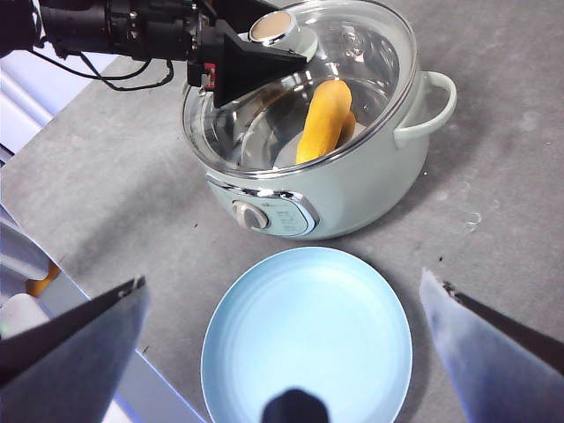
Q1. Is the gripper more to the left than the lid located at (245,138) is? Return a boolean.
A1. False

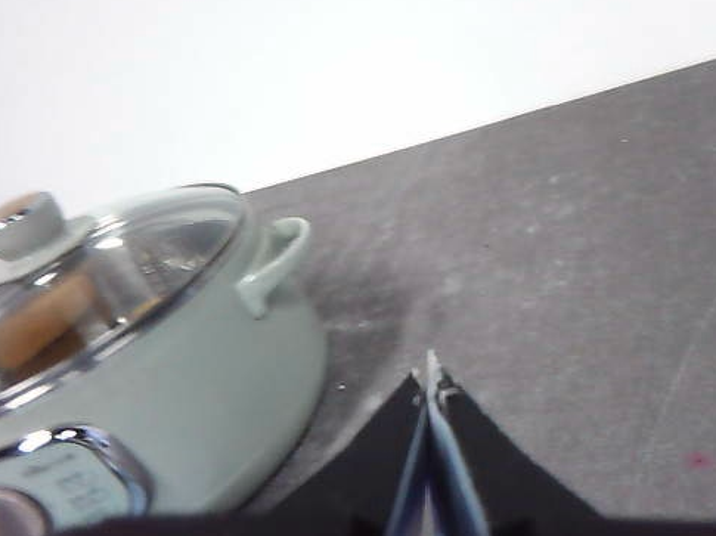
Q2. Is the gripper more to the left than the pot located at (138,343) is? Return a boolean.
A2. False

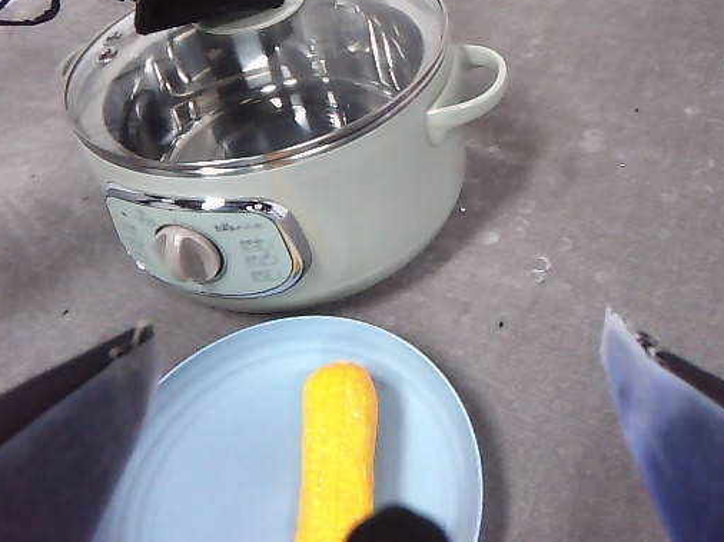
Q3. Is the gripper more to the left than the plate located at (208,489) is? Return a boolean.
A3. False

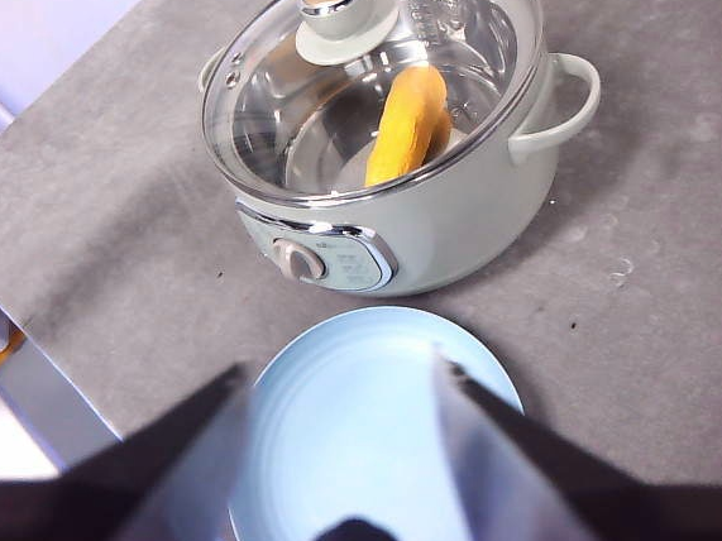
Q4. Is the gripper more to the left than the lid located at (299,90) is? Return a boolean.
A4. False

